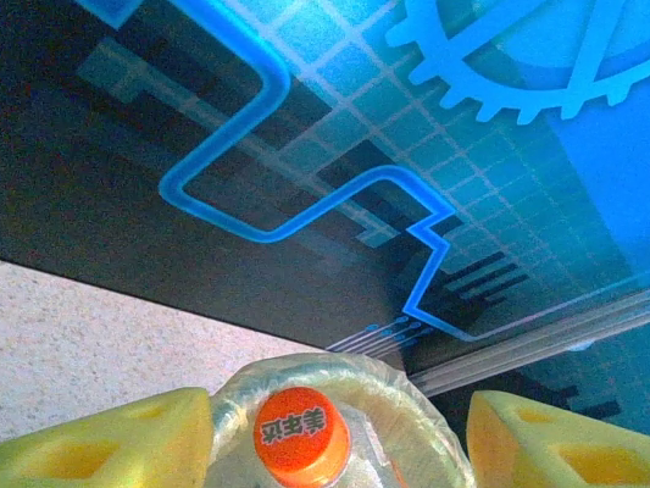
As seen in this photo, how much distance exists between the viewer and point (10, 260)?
399mm

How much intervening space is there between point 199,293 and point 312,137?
23.7 cm

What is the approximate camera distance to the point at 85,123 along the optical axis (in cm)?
29.9

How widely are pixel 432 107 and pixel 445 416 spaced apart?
67.6cm

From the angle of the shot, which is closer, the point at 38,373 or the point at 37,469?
the point at 37,469

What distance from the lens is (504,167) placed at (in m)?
0.41

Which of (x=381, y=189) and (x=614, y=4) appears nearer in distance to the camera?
(x=614, y=4)

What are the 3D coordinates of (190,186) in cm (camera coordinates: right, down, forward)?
(-10.2, -4.4, 36.3)

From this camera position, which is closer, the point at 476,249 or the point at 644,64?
the point at 644,64

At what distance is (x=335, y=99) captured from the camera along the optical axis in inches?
12.47

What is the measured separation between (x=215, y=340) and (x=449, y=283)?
288mm

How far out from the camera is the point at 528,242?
528 mm

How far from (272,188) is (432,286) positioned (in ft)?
0.93

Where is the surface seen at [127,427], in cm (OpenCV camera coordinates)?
(-3.0, 2.8, 7.4)

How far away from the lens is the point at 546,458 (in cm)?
6.4

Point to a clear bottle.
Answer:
(364, 478)

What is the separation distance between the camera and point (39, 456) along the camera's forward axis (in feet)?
0.22

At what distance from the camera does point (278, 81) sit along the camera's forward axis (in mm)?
297

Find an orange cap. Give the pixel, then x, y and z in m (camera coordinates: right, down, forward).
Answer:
[301,437], at (-0.008, 0.064, 0.158)
